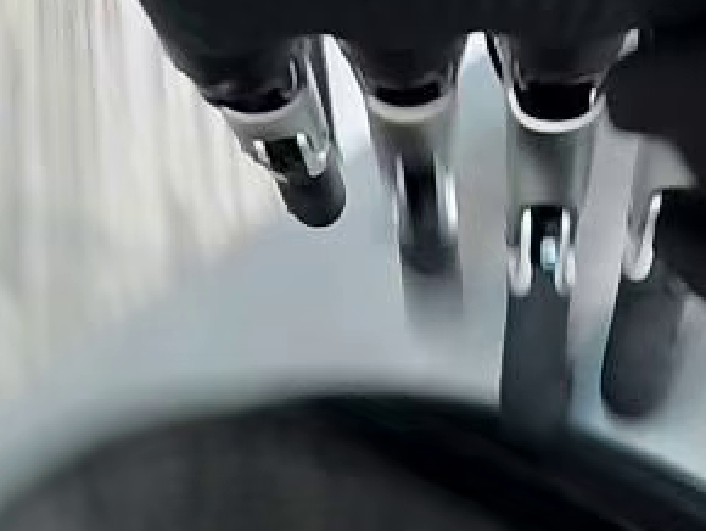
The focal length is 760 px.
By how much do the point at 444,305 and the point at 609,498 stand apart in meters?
0.054

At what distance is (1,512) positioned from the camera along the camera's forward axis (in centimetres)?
20.3

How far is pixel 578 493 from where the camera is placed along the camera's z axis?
13.7 cm

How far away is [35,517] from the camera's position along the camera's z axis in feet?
0.653

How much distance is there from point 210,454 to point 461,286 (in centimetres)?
7.2

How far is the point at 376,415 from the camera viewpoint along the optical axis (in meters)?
0.165

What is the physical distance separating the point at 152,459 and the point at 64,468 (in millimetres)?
23

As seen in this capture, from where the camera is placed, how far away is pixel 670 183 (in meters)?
0.127

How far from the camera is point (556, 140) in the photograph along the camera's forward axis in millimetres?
121

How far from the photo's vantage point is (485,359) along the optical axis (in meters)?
0.154

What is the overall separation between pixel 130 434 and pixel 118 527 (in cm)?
2.2

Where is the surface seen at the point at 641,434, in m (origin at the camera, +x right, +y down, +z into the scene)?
(0.054, 0.031, 0.134)

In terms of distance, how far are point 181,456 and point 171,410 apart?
0.011 metres

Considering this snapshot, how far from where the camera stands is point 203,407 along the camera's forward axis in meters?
0.187

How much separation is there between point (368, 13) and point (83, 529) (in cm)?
16.2

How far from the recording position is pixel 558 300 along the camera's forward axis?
136 mm

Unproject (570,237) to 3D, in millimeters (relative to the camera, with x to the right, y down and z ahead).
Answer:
(37, -5, 130)

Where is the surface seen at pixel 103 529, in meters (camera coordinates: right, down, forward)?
(-0.060, 0.064, 0.190)
